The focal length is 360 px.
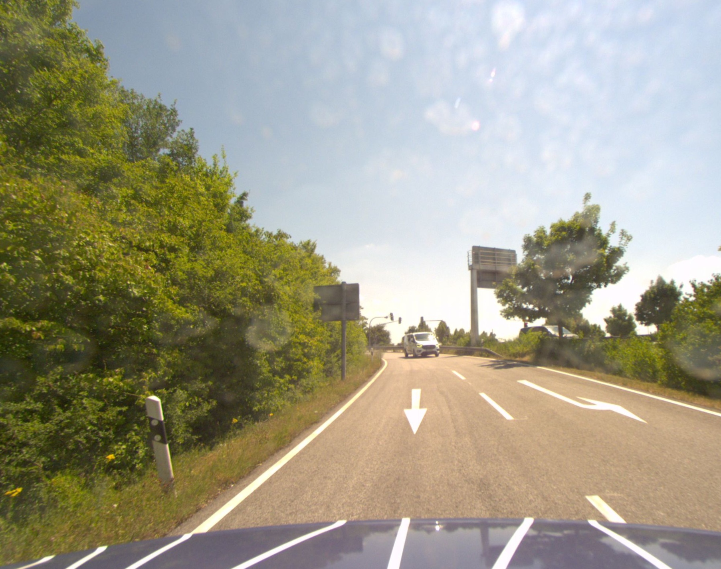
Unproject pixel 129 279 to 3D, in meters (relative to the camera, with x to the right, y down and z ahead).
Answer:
(-2.96, -0.02, 5.23)

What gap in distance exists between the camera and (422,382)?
1261 centimetres

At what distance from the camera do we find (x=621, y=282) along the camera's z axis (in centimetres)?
1594

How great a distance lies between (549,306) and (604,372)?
4.67 meters

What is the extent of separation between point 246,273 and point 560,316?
1555 centimetres

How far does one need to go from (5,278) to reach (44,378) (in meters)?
1.72

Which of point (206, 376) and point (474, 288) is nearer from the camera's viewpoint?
point (206, 376)

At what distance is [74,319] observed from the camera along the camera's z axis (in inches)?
236

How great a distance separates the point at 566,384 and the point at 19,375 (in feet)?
37.5

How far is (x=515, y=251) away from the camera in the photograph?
30.8 metres

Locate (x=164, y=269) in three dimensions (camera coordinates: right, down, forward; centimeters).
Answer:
(-349, -21, 725)

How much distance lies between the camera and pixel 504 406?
7.46 m

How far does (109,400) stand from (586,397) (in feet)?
29.4

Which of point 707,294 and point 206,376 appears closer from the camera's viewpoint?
point 206,376

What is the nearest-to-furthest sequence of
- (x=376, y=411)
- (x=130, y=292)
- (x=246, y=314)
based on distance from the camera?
(x=130, y=292)
(x=246, y=314)
(x=376, y=411)

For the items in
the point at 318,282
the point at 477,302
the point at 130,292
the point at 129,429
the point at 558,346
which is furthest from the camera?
the point at 477,302

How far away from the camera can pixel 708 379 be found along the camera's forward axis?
769cm

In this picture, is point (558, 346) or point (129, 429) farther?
point (558, 346)

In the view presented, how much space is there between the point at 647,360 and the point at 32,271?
46.9 ft

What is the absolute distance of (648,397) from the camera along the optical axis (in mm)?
7389

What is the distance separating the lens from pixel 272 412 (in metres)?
8.08

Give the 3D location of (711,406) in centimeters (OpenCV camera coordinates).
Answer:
(724, 245, 635)

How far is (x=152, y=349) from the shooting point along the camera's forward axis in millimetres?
6358
